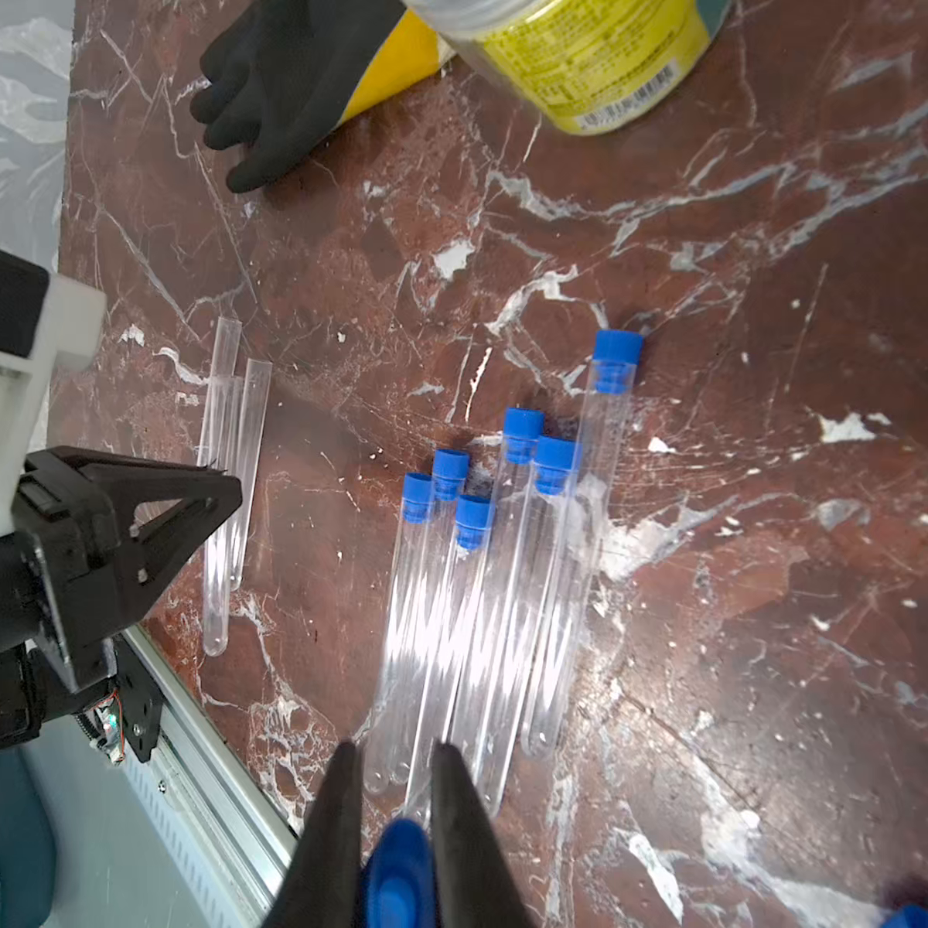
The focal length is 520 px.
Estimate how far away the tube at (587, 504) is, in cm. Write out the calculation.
Real size ≈ 16.0 cm
Edges: (538, 756), (622, 332)
Apparent size = sqrt((622 - 538)^2 + (756 - 332)^2) = 432 px
Distance = focal length * real size / apparent size = 520 * 16.0 / 432 = 19.3 cm
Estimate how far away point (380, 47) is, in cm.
23.5
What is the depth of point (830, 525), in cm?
15.5
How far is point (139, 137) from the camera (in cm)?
44.0
